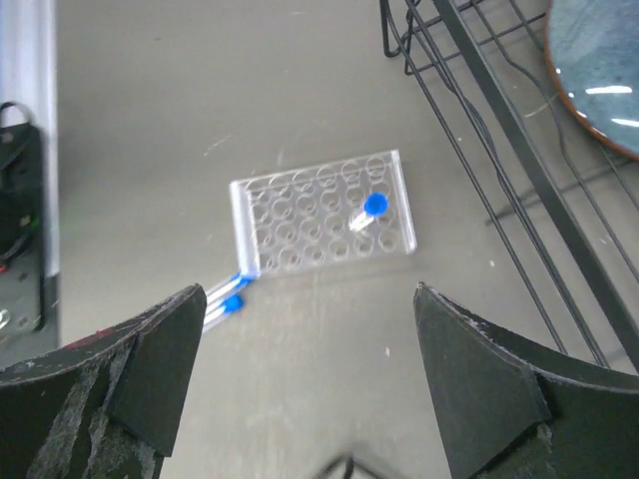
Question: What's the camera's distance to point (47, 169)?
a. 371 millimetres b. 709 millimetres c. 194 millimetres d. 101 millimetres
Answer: a. 371 millimetres

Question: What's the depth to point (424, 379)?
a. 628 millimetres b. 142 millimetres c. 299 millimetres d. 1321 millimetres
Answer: c. 299 millimetres

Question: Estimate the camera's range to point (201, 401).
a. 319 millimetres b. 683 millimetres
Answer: a. 319 millimetres

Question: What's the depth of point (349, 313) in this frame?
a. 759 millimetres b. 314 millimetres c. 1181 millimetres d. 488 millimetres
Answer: b. 314 millimetres

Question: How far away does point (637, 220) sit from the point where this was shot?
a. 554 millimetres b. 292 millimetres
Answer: b. 292 millimetres

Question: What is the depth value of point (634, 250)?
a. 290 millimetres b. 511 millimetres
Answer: a. 290 millimetres

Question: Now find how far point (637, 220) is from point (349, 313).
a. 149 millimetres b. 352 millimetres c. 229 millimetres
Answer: c. 229 millimetres

